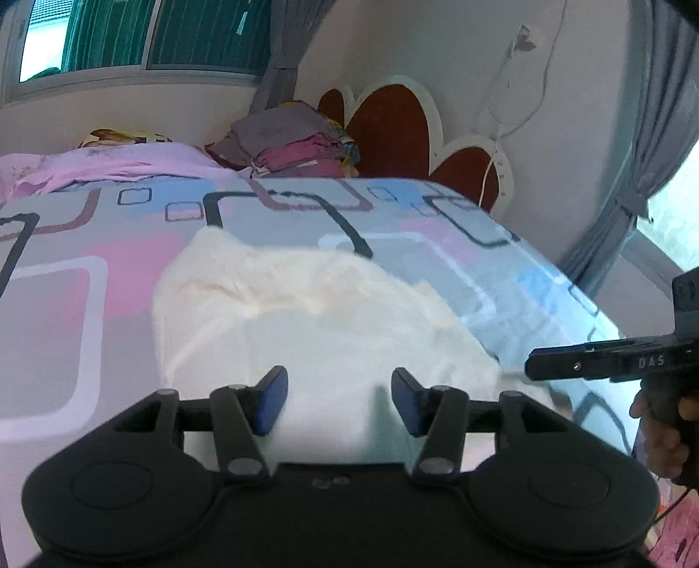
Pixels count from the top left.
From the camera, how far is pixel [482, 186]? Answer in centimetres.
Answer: The depth is 121.2 centimetres.
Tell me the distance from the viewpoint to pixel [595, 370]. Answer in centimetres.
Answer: Its depth is about 18.0 centimetres.
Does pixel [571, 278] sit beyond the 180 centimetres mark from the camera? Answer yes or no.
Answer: no
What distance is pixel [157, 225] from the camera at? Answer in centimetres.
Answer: I'd say 44.7 centimetres.
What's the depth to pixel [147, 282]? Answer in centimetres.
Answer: Somewhere near 32.9 centimetres.
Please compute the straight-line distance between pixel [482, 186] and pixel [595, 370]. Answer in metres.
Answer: My estimate is 1.212 metres.
